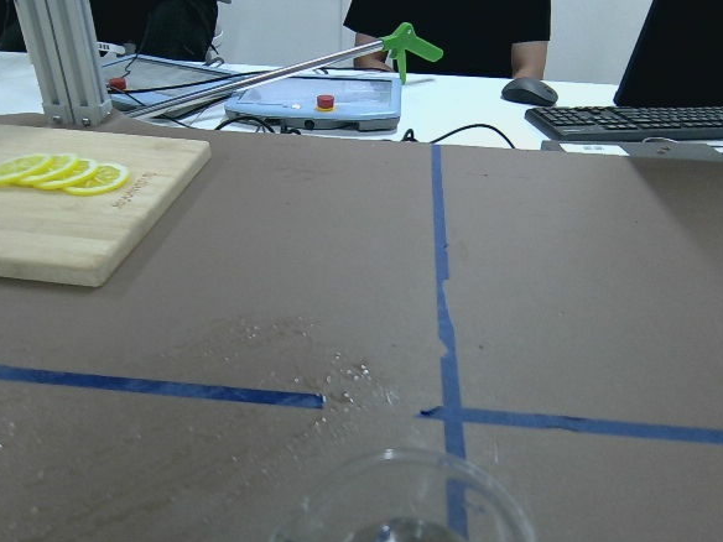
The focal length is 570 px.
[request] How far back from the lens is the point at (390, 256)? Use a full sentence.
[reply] Looking through the camera, the point at (390, 256) is about 44.6 cm away.
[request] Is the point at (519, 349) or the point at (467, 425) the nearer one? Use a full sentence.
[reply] Weighing the point at (519, 349) against the point at (467, 425) for camera distance, the nearer is the point at (467, 425).
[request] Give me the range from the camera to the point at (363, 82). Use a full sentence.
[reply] The estimated depth of the point at (363, 82) from the camera is 109.0 cm.
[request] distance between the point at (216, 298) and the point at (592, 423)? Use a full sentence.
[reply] In the real scene, the point at (216, 298) and the point at (592, 423) are separated by 24.6 cm, point to point.
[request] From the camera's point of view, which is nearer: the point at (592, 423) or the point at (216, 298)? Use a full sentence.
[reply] In this photo, of the point at (592, 423) and the point at (216, 298), the one closer to the camera is the point at (592, 423).
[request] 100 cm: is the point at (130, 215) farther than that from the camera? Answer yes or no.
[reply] no
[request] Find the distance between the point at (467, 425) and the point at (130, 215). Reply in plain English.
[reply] Straight-line distance, the point at (467, 425) to the point at (130, 215): 30.2 cm.
